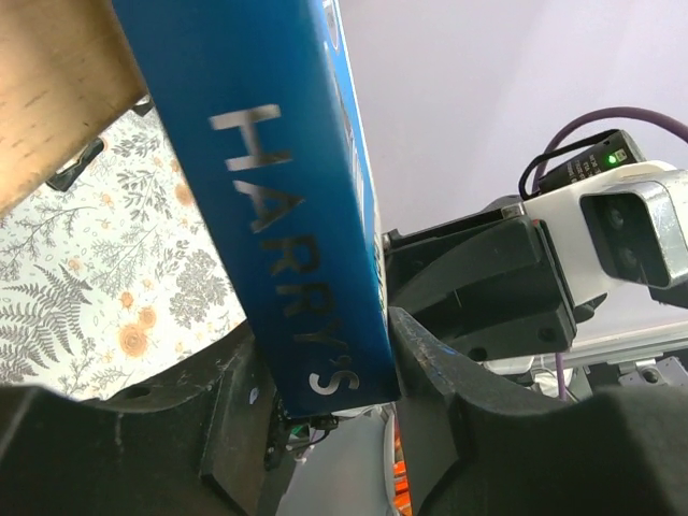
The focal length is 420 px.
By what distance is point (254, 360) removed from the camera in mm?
111

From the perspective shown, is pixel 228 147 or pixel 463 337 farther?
pixel 463 337

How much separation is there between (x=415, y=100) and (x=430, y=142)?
79 millimetres

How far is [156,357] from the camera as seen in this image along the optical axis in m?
0.583

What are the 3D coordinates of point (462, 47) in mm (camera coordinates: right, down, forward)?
(205, -345, 674)

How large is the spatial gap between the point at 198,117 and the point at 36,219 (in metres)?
0.524

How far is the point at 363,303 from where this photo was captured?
0.108 metres

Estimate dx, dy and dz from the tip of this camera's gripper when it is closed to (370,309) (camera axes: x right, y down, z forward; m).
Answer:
(0.010, -0.006, -0.040)

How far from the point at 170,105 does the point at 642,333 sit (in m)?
1.055

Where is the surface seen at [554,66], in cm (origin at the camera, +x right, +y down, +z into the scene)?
(34.6, -30.9, 65.9)

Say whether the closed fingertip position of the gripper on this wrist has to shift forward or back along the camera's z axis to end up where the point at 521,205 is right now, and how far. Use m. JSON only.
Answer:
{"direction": "forward", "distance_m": 0.052}

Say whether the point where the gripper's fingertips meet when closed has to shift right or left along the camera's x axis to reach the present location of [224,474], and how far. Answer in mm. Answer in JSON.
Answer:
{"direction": "left", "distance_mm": 21}

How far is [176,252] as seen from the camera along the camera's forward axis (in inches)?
26.73

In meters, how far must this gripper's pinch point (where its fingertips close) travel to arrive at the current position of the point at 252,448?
0.054

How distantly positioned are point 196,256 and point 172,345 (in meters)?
0.166

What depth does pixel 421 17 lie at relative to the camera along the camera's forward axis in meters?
0.664

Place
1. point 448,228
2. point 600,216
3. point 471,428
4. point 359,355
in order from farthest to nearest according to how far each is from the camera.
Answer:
1. point 448,228
2. point 600,216
3. point 359,355
4. point 471,428

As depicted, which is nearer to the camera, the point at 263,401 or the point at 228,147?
the point at 228,147

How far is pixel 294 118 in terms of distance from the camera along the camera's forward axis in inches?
3.30

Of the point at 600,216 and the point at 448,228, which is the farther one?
the point at 448,228

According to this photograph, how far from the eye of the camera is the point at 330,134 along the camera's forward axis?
3.38 inches

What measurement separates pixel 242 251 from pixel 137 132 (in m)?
0.683

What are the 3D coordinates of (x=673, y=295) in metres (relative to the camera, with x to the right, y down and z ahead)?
(0.139, 0.014, 0.171)

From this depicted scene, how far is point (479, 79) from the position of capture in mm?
692

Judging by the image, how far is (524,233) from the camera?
18.9cm

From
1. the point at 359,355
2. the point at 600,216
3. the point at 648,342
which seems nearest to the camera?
the point at 359,355

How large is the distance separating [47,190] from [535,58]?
726mm
